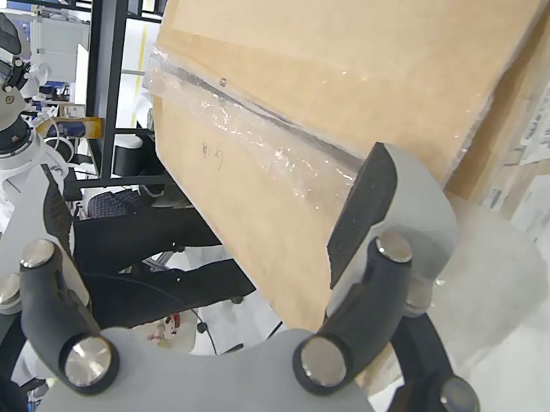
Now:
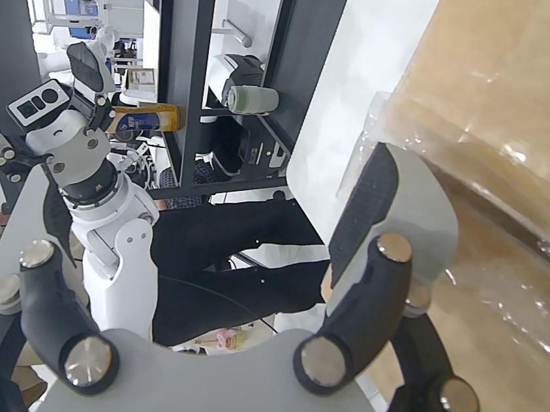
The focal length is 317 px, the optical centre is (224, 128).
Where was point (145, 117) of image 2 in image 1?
[73, 125]
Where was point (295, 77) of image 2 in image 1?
hidden
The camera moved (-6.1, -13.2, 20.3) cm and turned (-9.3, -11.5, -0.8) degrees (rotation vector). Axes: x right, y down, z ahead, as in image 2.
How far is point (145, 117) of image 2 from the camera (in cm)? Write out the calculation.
Same point in image 1: (73, 125)
Lens distortion: small
With the camera's turn undone = (73, 125) rotated by (9.3, 11.5, 0.8) degrees = (144, 73)
Disparity in y = 73 - 117 = -44 px
Pixels from centre = 73 - 128 = -55 px
Depth = (focal length · move down - pixels from centre · move ahead) / disparity = (317 · (-13.2) - (-55) · 20.3) / (-44) = (-4184.4 - (-1116.5)) / (-44) = -3067.9 / (-44) = 69.7 cm
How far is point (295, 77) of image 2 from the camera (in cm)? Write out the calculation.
Same point in image 1: hidden, so can't triangulate
Depth ≈ 79.4 cm
